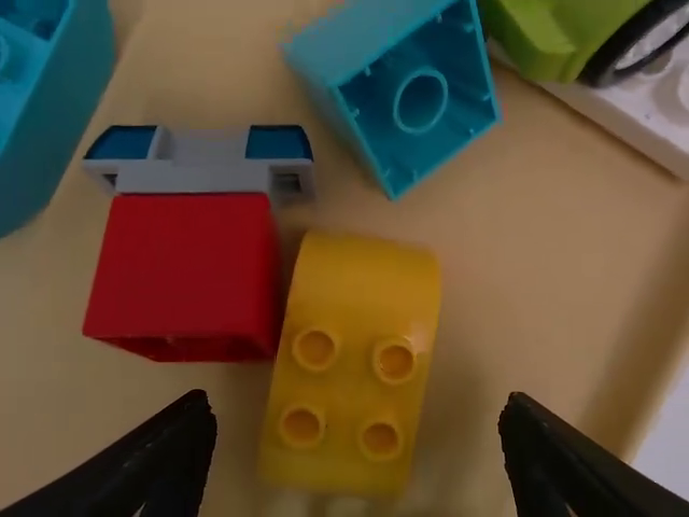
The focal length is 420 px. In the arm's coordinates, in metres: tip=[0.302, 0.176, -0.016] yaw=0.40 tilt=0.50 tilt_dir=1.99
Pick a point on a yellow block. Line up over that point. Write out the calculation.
Yellow block: pixel (350, 365)
Where the gripper would land: (355, 415)
Error right in the picture ≈ -0.001 m
Error up in the picture ≈ 0.013 m
Picture right, in the arm's axes = (cos(yaw), sin(yaw)) = (cos(0.40), sin(0.40)) = (0.921, 0.389)
Picture up, in the arm's axes = (-sin(yaw), cos(yaw)) = (-0.389, 0.921)
Move = error right × picture right + error up × picture up = -0.001 × (0.921, 0.389) + 0.013 × (-0.389, 0.921) = (-0.006, 0.012) m
Target = tip + move = (0.302, 0.176) + (-0.006, 0.012) = (0.296, 0.188) m
Distance to move = √((-0.006)² + 0.012²) = 0.013 m
Lined up to begin with (within 0.02 m)? 0.013 < 0.02, so yes
